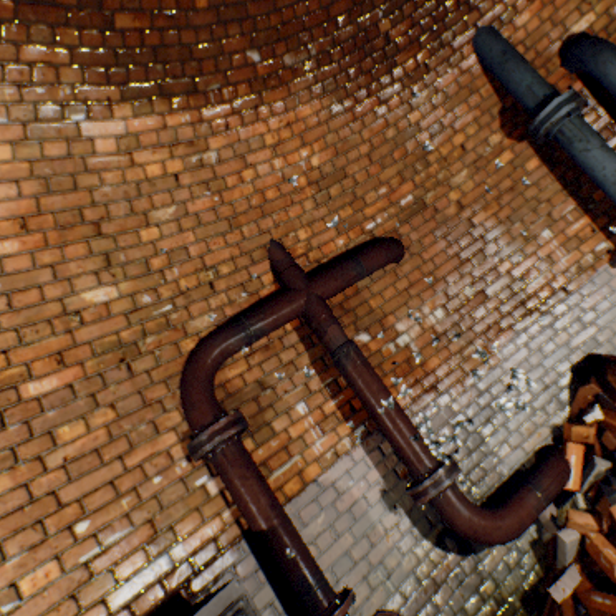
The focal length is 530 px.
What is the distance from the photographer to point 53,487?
9.35ft

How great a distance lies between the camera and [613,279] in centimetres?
424

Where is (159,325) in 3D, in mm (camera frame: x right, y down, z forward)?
(-909, 87, 3410)

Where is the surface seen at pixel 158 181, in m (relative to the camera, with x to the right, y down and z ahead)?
(-0.91, -0.79, 3.27)

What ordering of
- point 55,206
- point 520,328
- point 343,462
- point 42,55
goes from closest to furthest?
point 42,55
point 55,206
point 343,462
point 520,328

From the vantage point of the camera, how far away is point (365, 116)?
3.96m

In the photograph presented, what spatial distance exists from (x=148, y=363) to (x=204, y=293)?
1.89ft

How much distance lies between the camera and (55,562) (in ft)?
8.94

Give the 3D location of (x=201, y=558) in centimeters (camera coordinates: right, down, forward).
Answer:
(-56, 134, 309)

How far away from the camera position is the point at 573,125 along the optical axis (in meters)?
3.63

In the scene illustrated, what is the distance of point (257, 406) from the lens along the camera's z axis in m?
3.66

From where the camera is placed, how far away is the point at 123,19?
2655 mm

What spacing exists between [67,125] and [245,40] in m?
1.19

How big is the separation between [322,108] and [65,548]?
3.06 m

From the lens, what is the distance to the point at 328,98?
376 centimetres

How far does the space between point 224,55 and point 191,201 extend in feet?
3.07

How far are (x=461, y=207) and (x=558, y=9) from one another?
5.72 ft

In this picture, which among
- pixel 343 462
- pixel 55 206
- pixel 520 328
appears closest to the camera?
pixel 55 206

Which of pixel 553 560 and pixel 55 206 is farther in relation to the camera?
pixel 553 560

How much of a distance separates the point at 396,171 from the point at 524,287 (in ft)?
4.79

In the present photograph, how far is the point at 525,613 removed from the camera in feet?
12.1

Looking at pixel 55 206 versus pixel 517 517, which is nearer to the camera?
pixel 55 206

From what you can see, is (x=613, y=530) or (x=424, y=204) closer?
(x=613, y=530)
